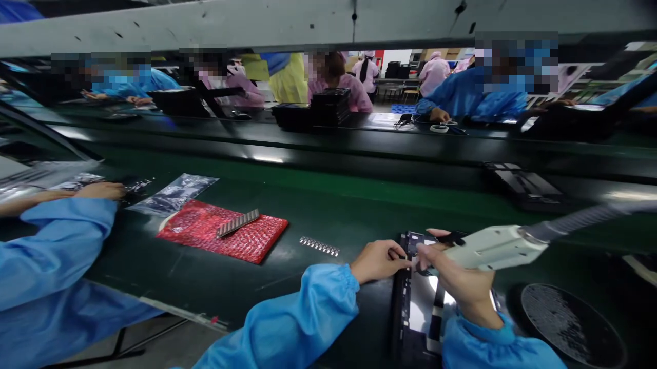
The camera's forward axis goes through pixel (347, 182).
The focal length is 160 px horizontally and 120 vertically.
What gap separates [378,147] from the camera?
3.487 feet

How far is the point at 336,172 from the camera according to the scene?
606mm

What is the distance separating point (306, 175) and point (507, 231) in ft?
1.766

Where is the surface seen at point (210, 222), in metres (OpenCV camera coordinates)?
(-0.356, 0.137, 0.414)

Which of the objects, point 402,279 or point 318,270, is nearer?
point 318,270

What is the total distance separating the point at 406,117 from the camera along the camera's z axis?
99.3 cm

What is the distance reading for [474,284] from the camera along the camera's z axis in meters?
0.181

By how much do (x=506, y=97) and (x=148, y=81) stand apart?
2641 millimetres

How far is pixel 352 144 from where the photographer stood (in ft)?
3.449

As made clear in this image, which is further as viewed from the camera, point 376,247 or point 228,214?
point 228,214

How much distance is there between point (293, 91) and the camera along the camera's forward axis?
152.7 centimetres

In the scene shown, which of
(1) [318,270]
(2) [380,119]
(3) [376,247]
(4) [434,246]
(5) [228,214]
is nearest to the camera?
(4) [434,246]

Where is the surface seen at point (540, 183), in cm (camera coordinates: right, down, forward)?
(60.8, 0.0, 49.9)

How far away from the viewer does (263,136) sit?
37.41 inches

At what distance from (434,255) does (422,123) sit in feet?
3.434

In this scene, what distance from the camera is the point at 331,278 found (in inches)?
9.52

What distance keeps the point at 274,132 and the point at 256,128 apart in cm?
14.8

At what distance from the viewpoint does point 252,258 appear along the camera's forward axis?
329 millimetres

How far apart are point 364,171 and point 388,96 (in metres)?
4.078

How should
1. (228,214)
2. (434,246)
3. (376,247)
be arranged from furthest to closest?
(228,214), (376,247), (434,246)

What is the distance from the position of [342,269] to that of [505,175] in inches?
25.29

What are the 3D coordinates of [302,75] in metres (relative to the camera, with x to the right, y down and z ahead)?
(-0.414, -1.335, 1.477)
